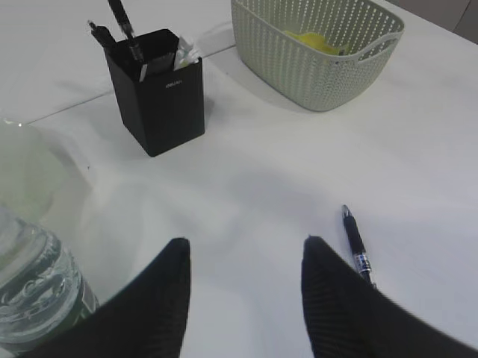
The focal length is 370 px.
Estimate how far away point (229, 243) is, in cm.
35.1
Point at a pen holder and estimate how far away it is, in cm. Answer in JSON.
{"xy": [161, 107], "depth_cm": 37.9}
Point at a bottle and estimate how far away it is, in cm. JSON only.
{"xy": [47, 296], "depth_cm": 20.4}
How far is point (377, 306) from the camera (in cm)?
7.8
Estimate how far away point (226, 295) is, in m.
0.318
